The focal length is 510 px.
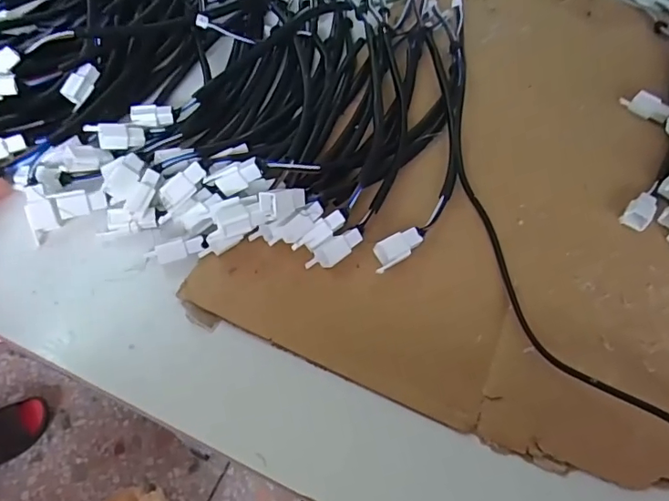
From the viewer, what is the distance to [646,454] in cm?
27.3

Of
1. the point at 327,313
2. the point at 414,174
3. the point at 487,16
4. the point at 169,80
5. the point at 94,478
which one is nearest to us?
the point at 327,313

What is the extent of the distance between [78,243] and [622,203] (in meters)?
0.38

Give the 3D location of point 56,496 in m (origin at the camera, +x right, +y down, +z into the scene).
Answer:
(-0.518, 0.461, 0.954)

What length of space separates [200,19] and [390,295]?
0.28 m

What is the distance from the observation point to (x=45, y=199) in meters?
0.33

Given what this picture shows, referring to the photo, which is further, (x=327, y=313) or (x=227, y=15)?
(x=227, y=15)

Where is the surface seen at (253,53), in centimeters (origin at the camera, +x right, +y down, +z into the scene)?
(-7.1, -17.3, 44.7)

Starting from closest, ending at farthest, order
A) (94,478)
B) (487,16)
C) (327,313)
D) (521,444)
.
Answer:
(521,444), (327,313), (487,16), (94,478)

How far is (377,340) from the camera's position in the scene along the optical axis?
0.30 metres

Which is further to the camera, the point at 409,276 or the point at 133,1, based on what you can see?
the point at 133,1

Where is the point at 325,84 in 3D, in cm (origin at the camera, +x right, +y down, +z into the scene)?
(-0.7, -13.9, 42.6)

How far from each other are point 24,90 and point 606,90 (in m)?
0.47

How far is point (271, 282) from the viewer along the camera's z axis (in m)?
0.32

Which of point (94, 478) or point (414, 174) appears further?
point (94, 478)

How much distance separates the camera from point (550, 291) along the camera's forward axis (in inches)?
12.76

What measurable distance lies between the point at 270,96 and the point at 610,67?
0.31 meters

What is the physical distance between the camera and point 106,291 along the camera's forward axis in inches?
12.75

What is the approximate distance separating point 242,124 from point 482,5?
11.68 inches

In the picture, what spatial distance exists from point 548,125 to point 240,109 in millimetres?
255

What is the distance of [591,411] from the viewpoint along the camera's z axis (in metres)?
0.28

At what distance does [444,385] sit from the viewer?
0.29m

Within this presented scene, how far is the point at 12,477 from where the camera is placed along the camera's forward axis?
0.97 m
